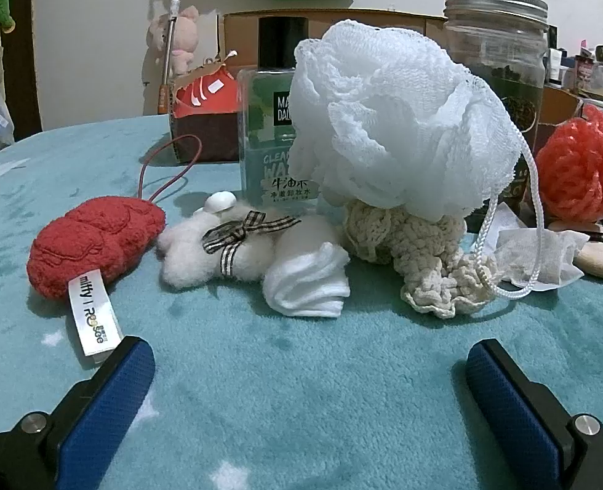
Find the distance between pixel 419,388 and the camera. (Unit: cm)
approx. 10.2 cm

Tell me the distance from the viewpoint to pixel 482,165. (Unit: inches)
approx. 4.1 in

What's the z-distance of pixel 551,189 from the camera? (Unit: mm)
approx. 166 mm

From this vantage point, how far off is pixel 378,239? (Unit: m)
approx. 0.141 m

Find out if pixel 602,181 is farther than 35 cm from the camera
nope

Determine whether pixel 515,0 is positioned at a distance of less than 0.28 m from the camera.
yep

